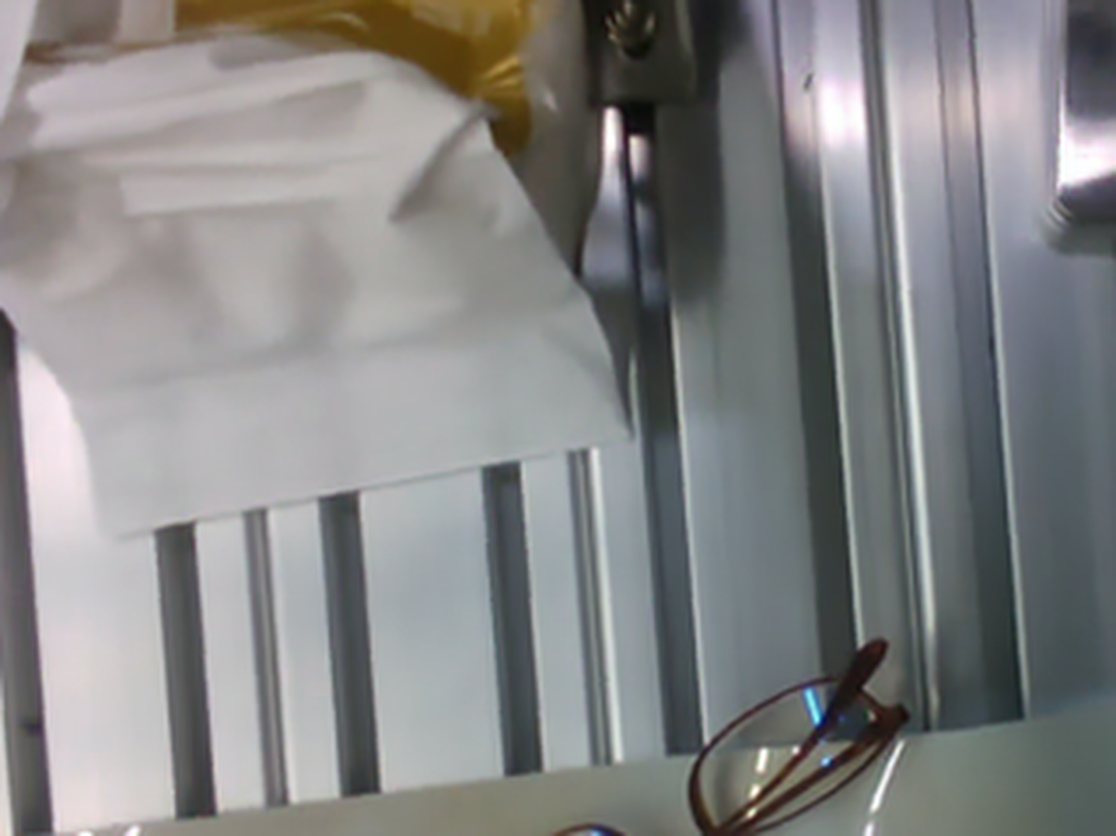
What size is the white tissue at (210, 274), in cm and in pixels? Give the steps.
True size: about 12.4 cm
Endpoints: (9, 313), (535, 213)
Size in pixels = sqrt((535 - 9)^2 + (313 - 213)^2) = 535 px
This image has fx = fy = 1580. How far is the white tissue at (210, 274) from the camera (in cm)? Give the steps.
Distance = focal length * true size / size in pixels = 1580 * 12.4 / 535 = 36.6 cm
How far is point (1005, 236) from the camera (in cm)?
38.7
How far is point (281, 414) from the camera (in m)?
0.382
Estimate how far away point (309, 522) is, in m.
0.386
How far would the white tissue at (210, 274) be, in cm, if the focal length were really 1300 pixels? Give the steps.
Distance = focal length * true size / size in pixels = 1300 * 12.4 / 535 = 30.1 cm
